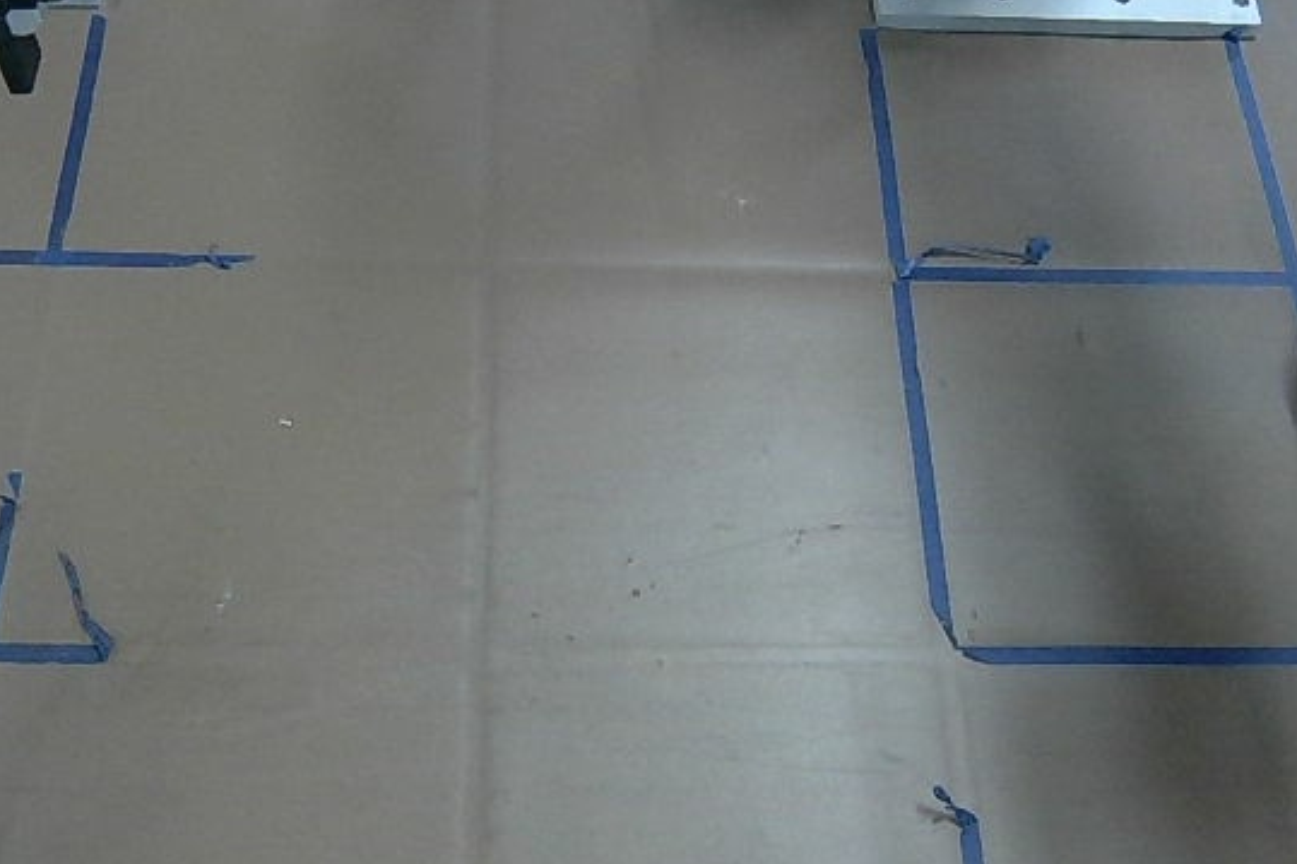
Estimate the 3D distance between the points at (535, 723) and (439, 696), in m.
0.050
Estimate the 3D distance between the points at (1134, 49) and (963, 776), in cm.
51.0
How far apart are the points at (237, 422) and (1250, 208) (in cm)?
61.9
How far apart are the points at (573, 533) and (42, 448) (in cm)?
29.0
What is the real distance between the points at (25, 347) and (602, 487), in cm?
33.3
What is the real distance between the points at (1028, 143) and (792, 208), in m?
0.159
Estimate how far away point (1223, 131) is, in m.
1.048
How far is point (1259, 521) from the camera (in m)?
0.914
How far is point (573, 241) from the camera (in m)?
0.984
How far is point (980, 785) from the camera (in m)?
0.832
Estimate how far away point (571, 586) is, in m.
0.872
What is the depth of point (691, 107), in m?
1.040
